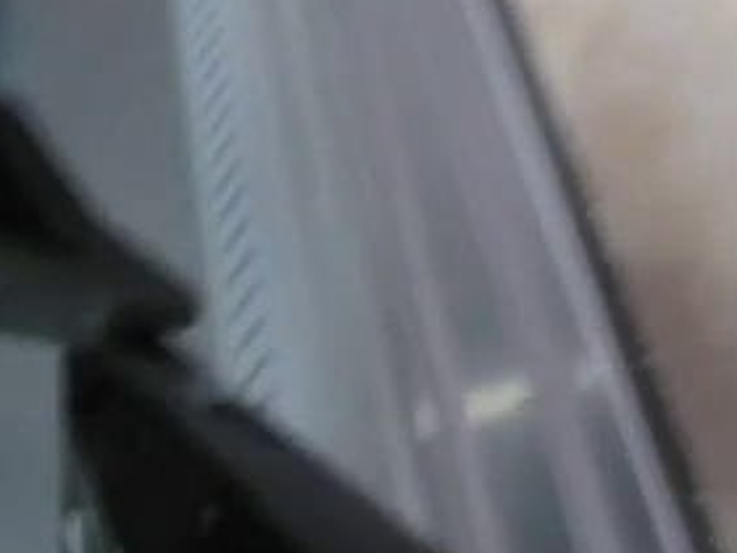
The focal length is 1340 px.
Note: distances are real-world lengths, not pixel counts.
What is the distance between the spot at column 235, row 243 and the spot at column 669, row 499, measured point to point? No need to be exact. 182 mm.
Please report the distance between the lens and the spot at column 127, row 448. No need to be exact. 135 mm.
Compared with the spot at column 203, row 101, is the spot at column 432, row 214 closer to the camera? Yep.
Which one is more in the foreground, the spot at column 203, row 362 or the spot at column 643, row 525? The spot at column 643, row 525.
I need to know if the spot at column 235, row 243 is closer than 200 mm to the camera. Nope.
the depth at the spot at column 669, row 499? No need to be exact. 206 mm.
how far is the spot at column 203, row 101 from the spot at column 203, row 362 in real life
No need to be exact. 85 mm.
